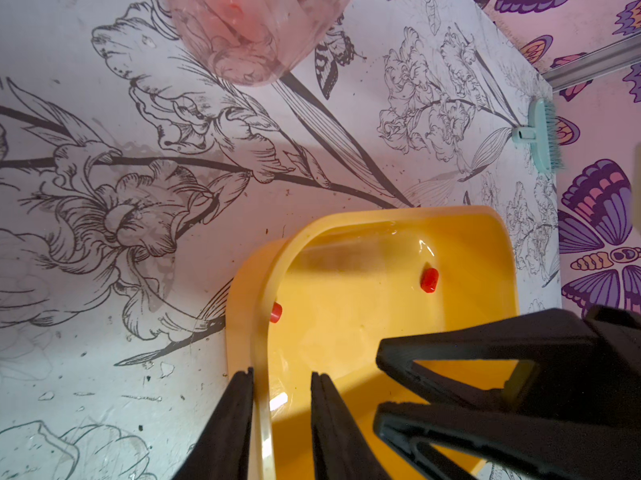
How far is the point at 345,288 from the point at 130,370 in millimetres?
142

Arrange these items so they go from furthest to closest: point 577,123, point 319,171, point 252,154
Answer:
point 577,123, point 319,171, point 252,154

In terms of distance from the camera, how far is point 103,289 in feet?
0.373

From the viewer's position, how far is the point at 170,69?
135mm

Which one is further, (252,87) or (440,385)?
(252,87)

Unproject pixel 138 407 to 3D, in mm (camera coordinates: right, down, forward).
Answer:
(-90, 77, 122)

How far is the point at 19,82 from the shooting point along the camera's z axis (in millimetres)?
96

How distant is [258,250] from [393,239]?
12.5 cm

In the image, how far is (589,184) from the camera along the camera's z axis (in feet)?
1.901

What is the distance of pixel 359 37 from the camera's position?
0.235m

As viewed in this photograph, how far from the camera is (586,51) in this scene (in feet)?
1.827

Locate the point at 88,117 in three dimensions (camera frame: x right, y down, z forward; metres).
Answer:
(-0.109, -0.054, 0.111)

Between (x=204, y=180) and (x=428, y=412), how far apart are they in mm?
147

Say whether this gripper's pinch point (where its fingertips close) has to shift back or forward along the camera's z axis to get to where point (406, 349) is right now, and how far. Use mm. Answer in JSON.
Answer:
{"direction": "forward", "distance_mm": 38}

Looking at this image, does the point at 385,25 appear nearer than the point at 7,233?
No

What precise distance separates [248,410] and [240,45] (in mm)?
184

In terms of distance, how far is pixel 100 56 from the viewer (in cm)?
11.5

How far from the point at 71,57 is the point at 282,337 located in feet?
0.574

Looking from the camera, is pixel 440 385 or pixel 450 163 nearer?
pixel 440 385

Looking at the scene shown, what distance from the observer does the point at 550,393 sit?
121 millimetres

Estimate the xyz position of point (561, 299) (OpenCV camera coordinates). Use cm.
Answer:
(46.4, 10.8, 60.0)

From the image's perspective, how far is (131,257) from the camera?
121 mm

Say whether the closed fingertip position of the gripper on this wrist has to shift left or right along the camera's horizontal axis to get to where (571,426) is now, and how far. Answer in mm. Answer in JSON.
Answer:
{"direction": "right", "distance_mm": 90}

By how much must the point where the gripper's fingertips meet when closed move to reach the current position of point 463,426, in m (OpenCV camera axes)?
(0.063, 0.013, 0.009)

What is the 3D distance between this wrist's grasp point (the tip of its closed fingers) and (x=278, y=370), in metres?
0.080

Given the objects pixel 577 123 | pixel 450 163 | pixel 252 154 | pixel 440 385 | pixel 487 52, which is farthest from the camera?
pixel 577 123

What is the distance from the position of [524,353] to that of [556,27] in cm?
60.2
